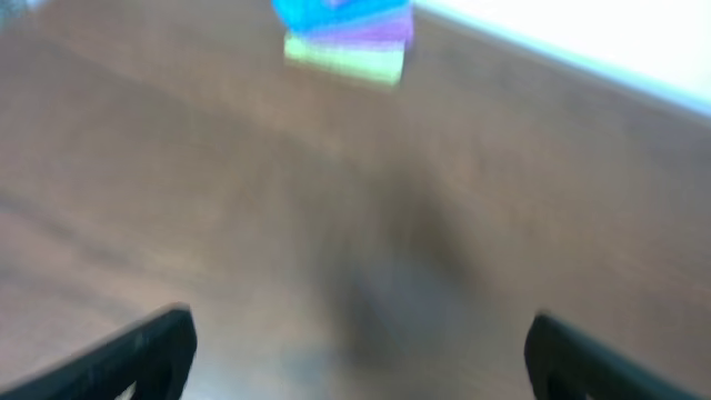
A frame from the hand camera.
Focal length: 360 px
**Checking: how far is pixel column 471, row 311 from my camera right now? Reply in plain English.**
From the lens, pixel column 471, row 311 is about 34.9cm away.

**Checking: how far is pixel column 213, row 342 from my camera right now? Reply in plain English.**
From the lens, pixel column 213, row 342 is about 30.4cm away.

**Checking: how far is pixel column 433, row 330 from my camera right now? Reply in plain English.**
From the lens, pixel column 433, row 330 is about 33.5cm away.

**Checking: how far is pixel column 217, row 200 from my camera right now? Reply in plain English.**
From the lens, pixel column 217, row 200 is about 36.8cm away.

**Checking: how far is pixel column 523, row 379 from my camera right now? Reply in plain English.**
From the lens, pixel column 523, row 379 is about 32.5cm away.

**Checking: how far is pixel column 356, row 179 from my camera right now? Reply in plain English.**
From the lens, pixel column 356, row 179 is about 40.4cm away.

